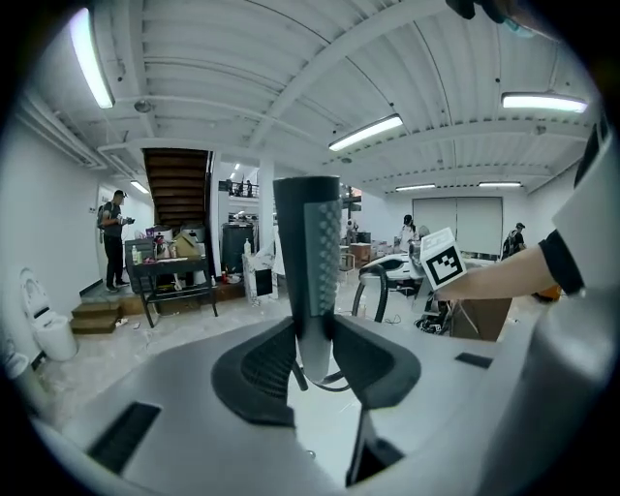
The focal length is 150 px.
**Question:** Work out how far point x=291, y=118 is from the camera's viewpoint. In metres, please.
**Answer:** Point x=291, y=118 sits about 1.7 metres away.

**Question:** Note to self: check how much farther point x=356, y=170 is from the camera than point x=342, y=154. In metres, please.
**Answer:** That's about 0.8 metres.

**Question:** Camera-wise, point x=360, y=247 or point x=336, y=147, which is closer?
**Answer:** Point x=336, y=147 is nearer.

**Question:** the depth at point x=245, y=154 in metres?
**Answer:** Somewhere near 2.3 metres.

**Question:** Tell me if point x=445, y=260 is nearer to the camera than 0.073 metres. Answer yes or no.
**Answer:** no

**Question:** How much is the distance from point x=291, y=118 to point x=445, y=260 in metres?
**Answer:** That's roughly 2.5 metres.

